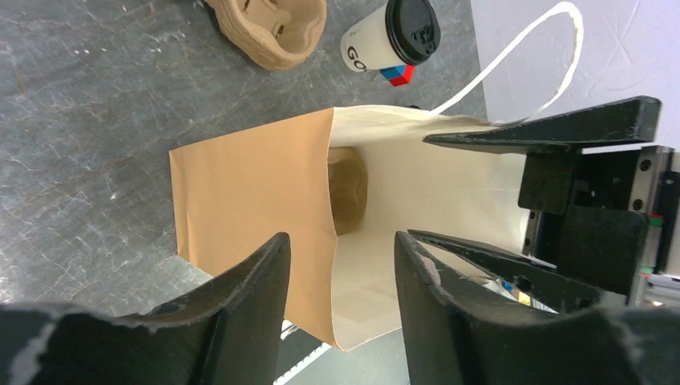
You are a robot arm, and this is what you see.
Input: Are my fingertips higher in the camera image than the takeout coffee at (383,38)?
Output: No
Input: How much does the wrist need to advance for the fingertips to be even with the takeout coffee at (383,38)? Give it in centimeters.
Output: Roughly 33.6cm
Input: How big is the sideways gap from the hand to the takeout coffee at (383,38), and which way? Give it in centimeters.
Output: Right by 5.1cm
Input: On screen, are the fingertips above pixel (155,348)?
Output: Yes
